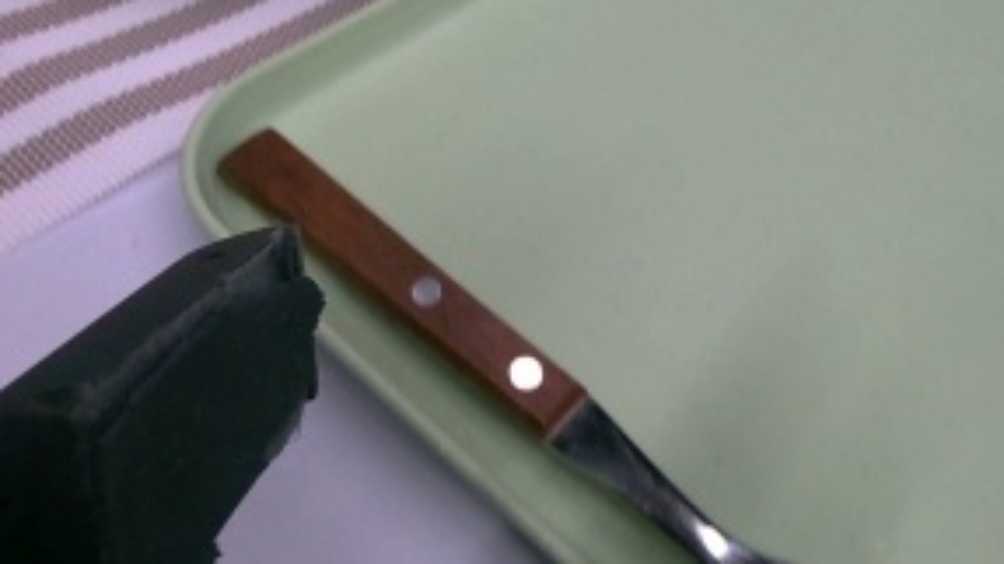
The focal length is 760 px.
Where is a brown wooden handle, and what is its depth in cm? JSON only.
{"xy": [267, 166], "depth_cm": 17.5}
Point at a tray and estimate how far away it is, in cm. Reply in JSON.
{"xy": [746, 120], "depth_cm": 21.8}
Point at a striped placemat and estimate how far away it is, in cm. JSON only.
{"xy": [82, 1], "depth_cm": 21.0}
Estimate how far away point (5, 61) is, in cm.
19.4
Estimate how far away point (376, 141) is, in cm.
19.3
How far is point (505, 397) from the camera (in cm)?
15.2
